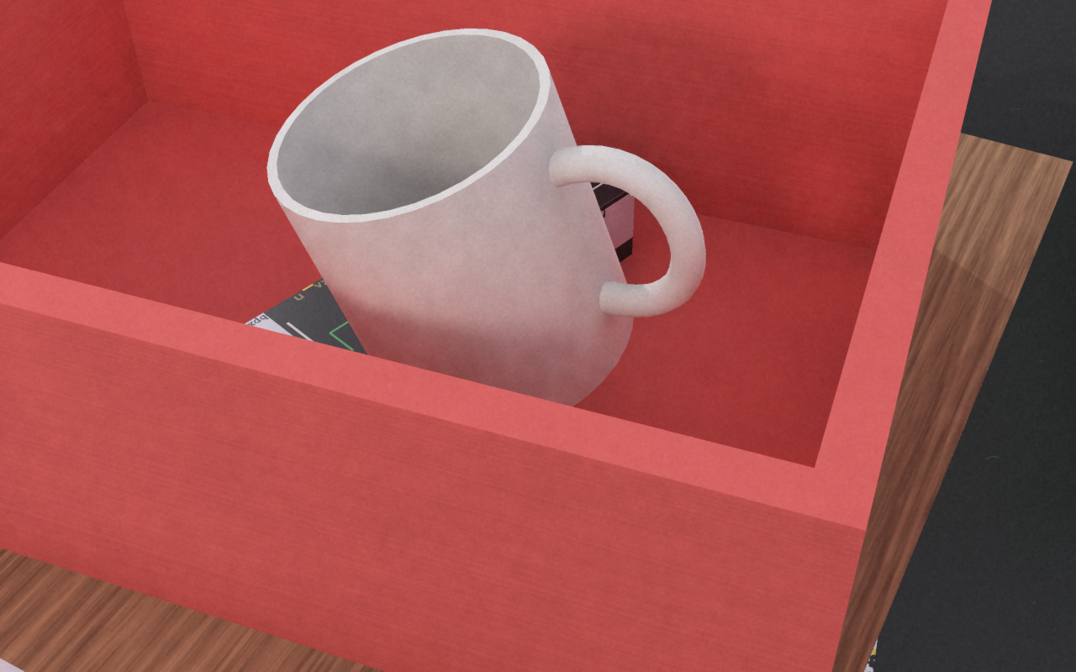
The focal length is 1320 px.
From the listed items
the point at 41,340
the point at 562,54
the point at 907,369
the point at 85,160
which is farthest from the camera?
the point at 85,160

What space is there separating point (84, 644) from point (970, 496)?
3.681 ft

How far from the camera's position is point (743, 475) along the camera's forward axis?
0.29 m

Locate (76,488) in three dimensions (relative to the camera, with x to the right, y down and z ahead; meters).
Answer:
(-0.137, 0.045, 0.391)

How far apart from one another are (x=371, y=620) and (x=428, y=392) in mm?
97

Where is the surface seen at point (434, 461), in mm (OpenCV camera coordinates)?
(-25, 31, 321)

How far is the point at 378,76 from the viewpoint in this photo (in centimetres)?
40.5

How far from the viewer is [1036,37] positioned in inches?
79.90

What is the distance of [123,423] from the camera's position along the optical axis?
14.13 inches

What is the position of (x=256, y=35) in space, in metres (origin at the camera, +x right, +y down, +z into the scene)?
(-0.123, -0.132, 0.578)

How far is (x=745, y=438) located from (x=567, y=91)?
0.17m

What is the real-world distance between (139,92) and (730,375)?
1.046 ft

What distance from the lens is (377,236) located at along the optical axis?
347 millimetres

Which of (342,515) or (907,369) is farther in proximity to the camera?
(907,369)

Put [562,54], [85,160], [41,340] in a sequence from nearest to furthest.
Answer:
[41,340] < [562,54] < [85,160]

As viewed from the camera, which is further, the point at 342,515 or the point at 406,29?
the point at 406,29

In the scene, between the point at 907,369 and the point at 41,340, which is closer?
the point at 41,340

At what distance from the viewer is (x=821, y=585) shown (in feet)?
0.98

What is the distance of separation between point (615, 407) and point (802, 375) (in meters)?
0.07

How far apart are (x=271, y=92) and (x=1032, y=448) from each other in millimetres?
1064

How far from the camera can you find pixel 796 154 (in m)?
0.52

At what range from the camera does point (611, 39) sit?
51.5 cm

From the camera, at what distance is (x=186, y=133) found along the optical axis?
1.990 ft
